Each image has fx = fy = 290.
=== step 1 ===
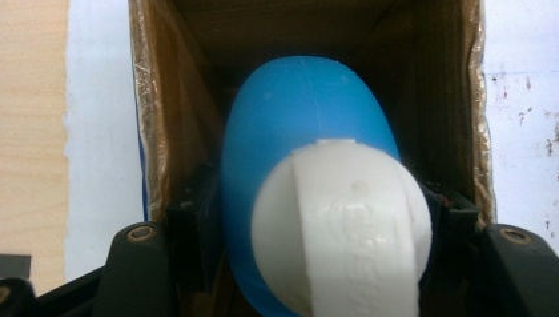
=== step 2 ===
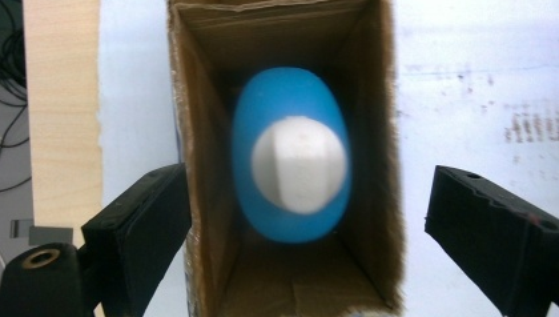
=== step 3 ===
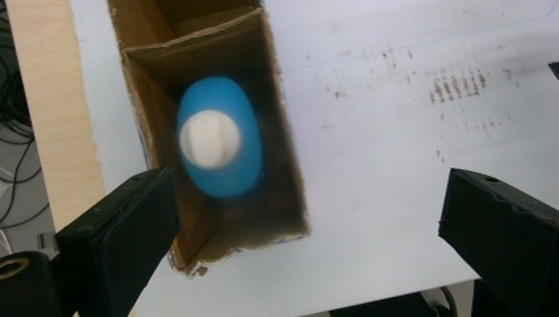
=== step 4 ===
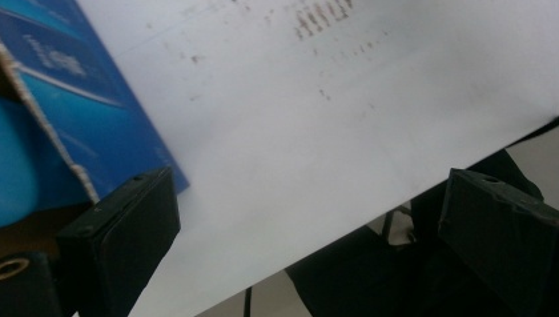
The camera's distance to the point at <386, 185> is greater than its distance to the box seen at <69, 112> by 6.6 inches.
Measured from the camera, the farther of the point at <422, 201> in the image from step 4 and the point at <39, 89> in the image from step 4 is the point at <422, 201> in the image from step 4.
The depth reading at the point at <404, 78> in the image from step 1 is 4.7 inches.
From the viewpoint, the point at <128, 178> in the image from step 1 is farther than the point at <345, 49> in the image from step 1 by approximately 3.3 inches.
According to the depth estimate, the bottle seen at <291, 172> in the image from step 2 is 3.7 inches from the camera.
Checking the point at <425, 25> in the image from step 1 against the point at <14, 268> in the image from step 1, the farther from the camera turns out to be the point at <14, 268> in the image from step 1.
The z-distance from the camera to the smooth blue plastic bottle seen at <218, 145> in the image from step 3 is 6.0 inches.
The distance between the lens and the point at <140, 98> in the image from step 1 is 3.3 inches.
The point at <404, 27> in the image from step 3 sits 14.0 inches from the camera.
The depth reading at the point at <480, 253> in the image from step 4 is 3.1 inches.
